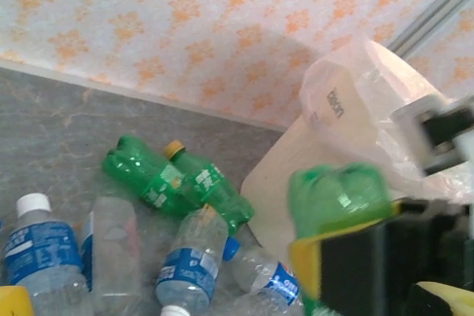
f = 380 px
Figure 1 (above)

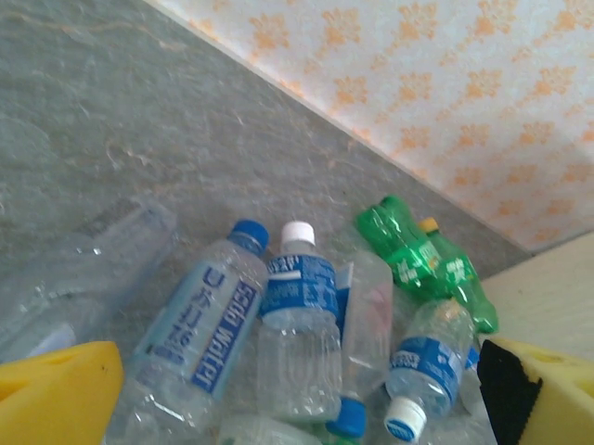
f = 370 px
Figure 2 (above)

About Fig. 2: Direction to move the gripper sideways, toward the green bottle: right.
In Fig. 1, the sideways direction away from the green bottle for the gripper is left.
